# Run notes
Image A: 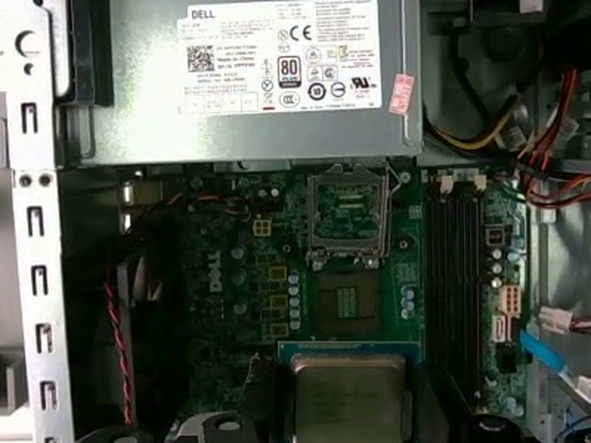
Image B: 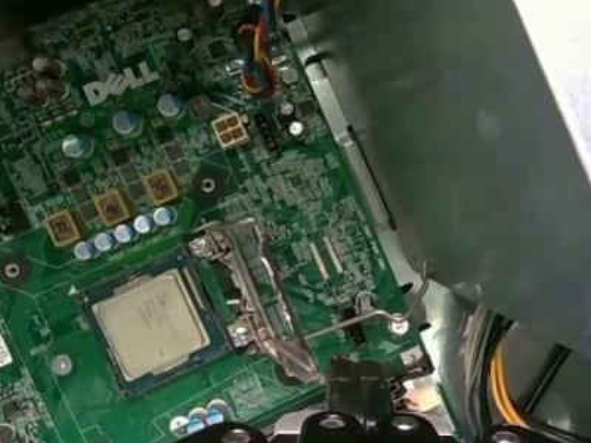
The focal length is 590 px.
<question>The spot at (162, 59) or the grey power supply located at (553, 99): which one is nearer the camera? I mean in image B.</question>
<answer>Should be the grey power supply located at (553, 99).</answer>
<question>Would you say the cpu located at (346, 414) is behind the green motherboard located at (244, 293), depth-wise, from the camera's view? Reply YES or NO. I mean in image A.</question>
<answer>NO.</answer>
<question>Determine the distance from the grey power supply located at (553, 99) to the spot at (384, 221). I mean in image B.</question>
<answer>Best guess: 5.9 in.</answer>
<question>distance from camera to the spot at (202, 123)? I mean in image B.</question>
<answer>Its depth is about 8.4 in.</answer>
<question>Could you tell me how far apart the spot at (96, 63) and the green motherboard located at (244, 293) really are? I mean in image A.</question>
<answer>Estimated: 7.7 in.</answer>
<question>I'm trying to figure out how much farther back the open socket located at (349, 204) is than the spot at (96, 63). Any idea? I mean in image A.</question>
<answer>It's 5.9 in deeper.</answer>
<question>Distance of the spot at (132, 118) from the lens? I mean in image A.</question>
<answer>Looks like 9.1 in.</answer>
